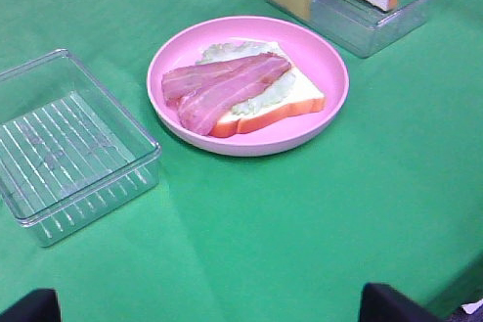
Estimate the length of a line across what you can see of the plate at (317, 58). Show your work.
Actual size ≈ 20.8 cm
Edge pixels: (147, 86), (348, 86)
Size in pixels = 348 - 147 = 201 px
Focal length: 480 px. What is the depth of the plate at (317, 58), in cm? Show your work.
Depth = focal length × actual size / size in pixels = 480 × 20.8 / 201 = 49.7 cm
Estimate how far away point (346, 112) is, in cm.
51.7
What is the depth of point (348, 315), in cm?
37.7
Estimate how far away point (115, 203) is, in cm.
44.1
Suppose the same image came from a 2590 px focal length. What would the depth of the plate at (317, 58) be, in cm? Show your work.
Depth = focal length × actual size / size in pixels = 2590 × 20.8 / 201 = 268.0 cm
